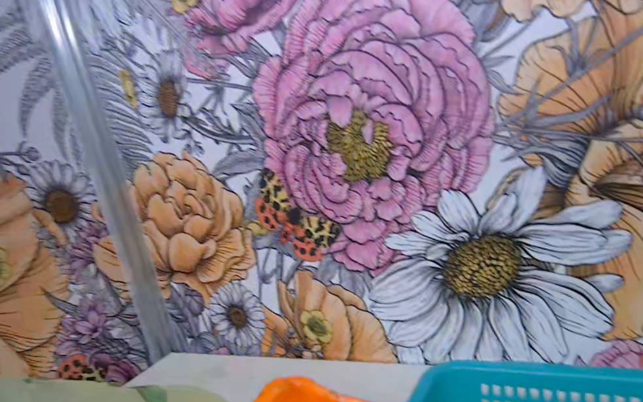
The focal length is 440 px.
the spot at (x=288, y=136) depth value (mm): 674
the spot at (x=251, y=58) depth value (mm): 680
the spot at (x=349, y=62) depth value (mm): 610
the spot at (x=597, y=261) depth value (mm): 502
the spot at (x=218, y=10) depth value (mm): 690
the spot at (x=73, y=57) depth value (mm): 819
